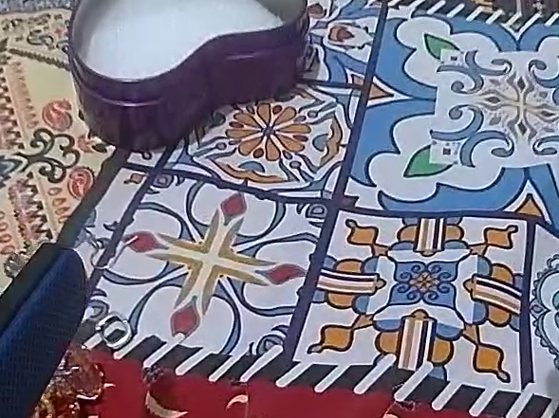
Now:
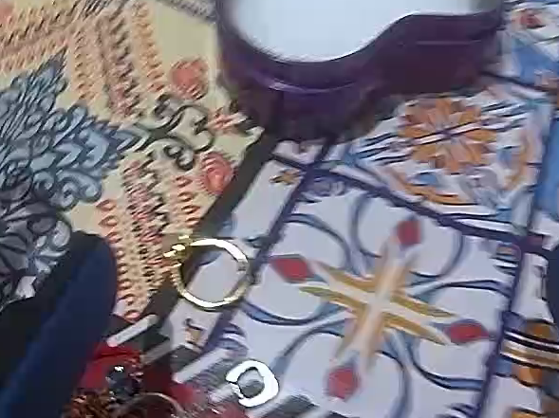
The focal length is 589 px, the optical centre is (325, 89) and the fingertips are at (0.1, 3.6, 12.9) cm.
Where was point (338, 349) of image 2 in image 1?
[179, 297]
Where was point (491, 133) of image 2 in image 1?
[306, 126]
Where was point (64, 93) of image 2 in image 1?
out of view
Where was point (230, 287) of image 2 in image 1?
[93, 262]
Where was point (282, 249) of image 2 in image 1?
[132, 229]
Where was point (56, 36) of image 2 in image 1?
out of view
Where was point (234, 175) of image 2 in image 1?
[95, 182]
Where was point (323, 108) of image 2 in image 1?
[162, 123]
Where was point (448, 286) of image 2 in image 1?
[269, 242]
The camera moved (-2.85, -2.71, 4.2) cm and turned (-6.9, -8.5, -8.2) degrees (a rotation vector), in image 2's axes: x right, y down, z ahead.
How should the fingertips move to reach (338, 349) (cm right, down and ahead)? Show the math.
Same point in image 1: (179, 297)
Lens distortion: significant, but it mostly cancels in the depth
Corrected for the turn = (179, 297) rotated by (6.9, 8.5, 8.2) degrees = (251, 200)
Parallax in y = 200 - 349 = -149 px
Pixels from centre = 200 - 89 = 111 px
Depth = (focal length * move down - pixels from centre * move ahead) / parallax = (589 * (-2.71) - 111 * 4.2) / (-149) = (-1596.19 - 466.2) / (-149) = -2062.39 / (-149) = 13.8 cm
Right of the camera ~ 0.3 cm
Down from the camera ~ 6.6 cm
Offset = (right, down, depth) - fingertips = (0.3, 6.6, 13.8) - (0.1, 3.6, 12.9) = (0.2, 3.0, 0.9) cm
Between the fingers? no
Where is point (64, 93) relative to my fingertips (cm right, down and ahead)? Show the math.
Same point in image 1: out of view, so can't triangulate
Estimated depth ~ 18.7 cm
Right of the camera ~ -8.9 cm
Down from the camera ~ 0.1 cm
Offset = (right, down, depth) - fingertips = (-8.9, 0.1, 18.7) - (0.1, 3.6, 12.9) = (-9.0, -3.5, 5.8) cm
Between the fingers? no
